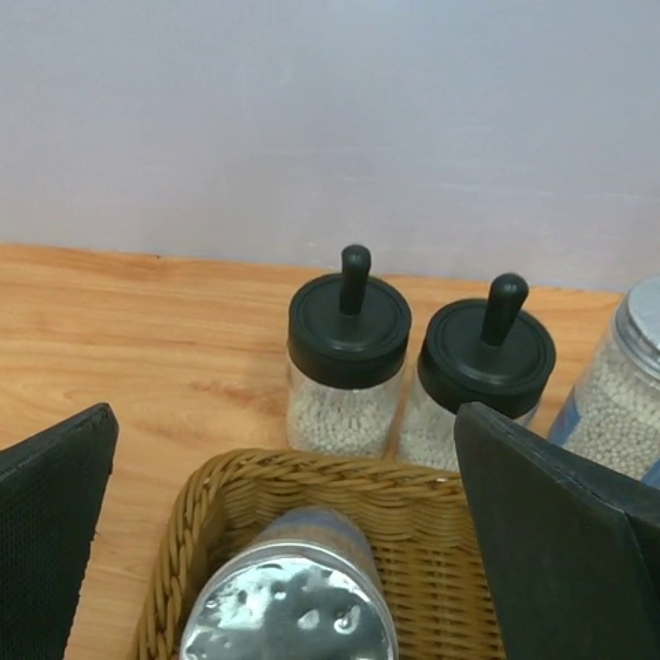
- How far past the fingertips, in the pointing direction, is the grey-lidded jar @ x=490, y=351, in centimeters?
- Roughly 9.3 centimetres ahead of the tips.
- what's the forward distance to the wicker basket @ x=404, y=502 from the fingertips along the approach axis
In centimeters, please.
- 4.4 centimetres or so.
- do i go right to grab the grey-lidded jar @ x=490, y=351? Answer yes or no.
- Yes.
